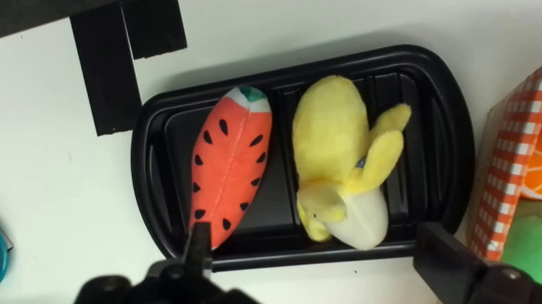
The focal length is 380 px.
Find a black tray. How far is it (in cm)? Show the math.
Position in the image: (270, 206)
Edge pixels: (285, 68), (323, 262)
Apparent span = √((323 - 285)² + (262 - 68)²) = 198 px
True span ≈ 15.5 cm
Distance = focal length · true span / apparent span = 380 · 15.5 / 198 = 29.7 cm
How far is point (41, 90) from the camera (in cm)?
35.6
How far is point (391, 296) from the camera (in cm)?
32.4
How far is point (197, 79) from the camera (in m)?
0.322
